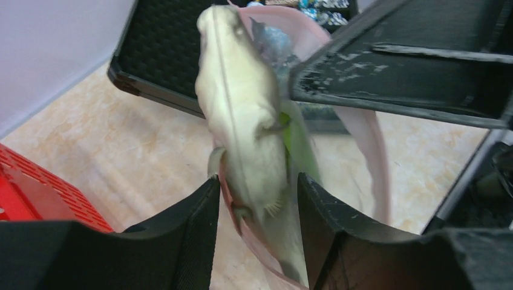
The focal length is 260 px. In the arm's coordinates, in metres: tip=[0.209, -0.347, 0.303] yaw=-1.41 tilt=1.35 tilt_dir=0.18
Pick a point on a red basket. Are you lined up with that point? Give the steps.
Red basket: pixel (23, 190)
Where the gripper would land if lowered vertically: (260, 178)
Offset right in the picture ≈ -0.230 m
Offset up in the picture ≈ 0.022 m, ignoring height (the point only appears below the landing spot because of the viewpoint)
Picture right, in the arm's axes = (cos(yaw), sin(yaw)) = (cos(-1.41), sin(-1.41)) = (0.160, -0.987)
Picture up, in the arm's axes = (-sin(yaw), cos(yaw)) = (0.987, 0.160)
Move = offset right × picture right + offset up × picture up = -0.230 × (0.160, -0.987) + 0.022 × (0.987, 0.160) = (-0.015, 0.231) m
Target = tip + move = (0.209, -0.347) + (-0.015, 0.231) = (0.194, -0.116) m
Length of the move = √((-0.015)² + 0.231²) = 0.231 m
Lined up (within 0.02 m)? 0.231 ≥ 0.02, so no
